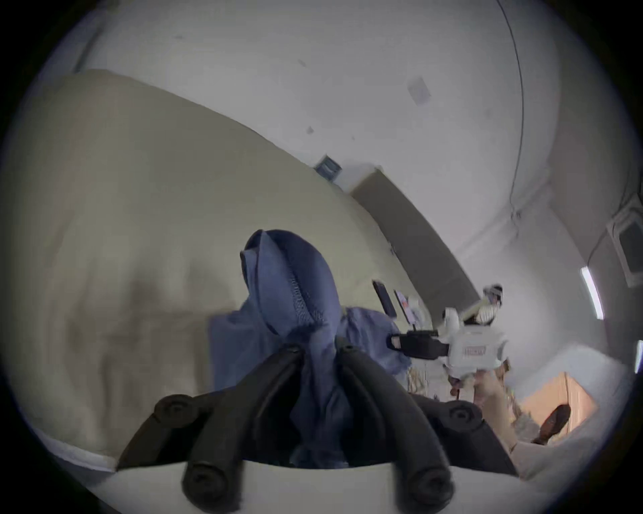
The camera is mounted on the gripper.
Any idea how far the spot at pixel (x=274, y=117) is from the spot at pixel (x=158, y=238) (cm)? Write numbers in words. ninety-nine centimetres
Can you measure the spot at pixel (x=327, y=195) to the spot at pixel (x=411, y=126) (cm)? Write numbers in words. ninety-six centimetres
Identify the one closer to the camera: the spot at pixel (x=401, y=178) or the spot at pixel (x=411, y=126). the spot at pixel (x=411, y=126)
